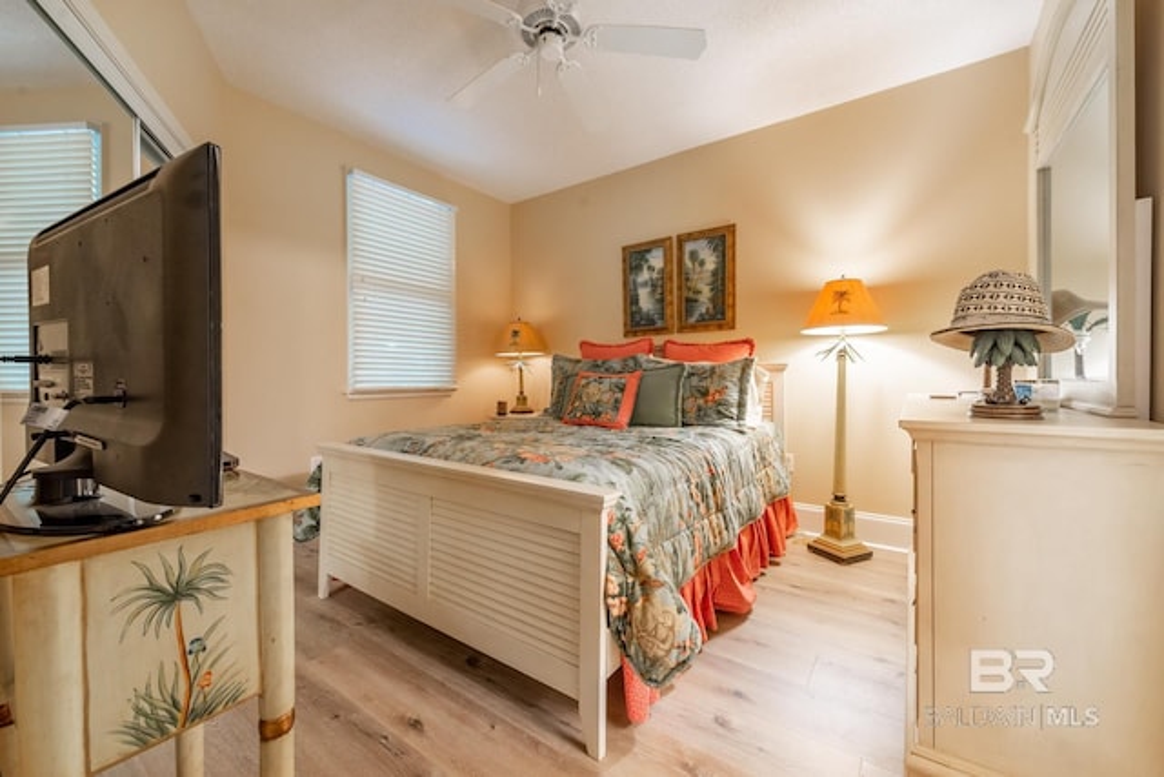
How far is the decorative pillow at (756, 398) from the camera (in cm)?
277.6
